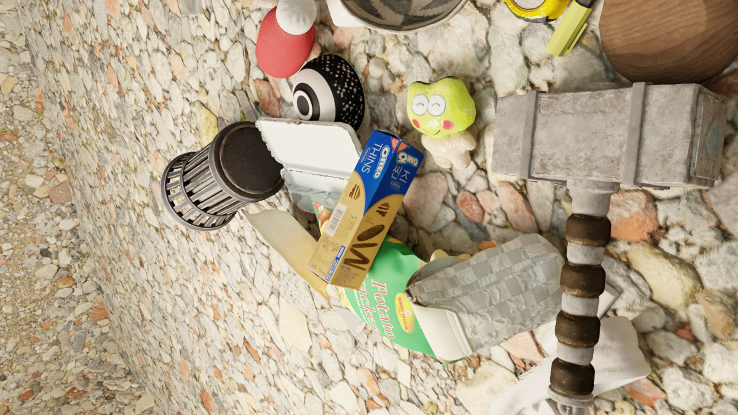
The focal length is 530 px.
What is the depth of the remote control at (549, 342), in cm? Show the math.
Edges: (541, 346), (617, 291)
True size across the line of sight ≈ 10.7 cm
Apparent size = sqrt((617 - 541)^2 + (346 - 291)^2) = 94 px
Distance = focal length * true size / apparent size = 530 * 10.7 / 94 = 60.3 cm
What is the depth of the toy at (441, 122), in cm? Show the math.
Edges: (447, 76), (447, 169)
True size across the line of sight ≈ 11.0 cm
Apparent size = 169 - 76 = 93 px
Distance = focal length * true size / apparent size = 530 * 11.0 / 93 = 62.7 cm
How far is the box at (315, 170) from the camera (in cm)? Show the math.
Edges: (268, 148), (362, 148)
True size across the line of sight ≈ 14.2 cm
Apparent size = 362 - 268 = 94 px
Distance = focal length * true size / apparent size = 530 * 14.2 / 94 = 80.1 cm
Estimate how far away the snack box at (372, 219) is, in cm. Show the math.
Edges: (401, 138), (328, 283)
True size across the line of sight ≈ 21.2 cm
Apparent size = sqrt((401 - 328)^2 + (283 - 138)^2) = 162 px
Distance = focal length * true size / apparent size = 530 * 21.2 / 162 = 69.4 cm
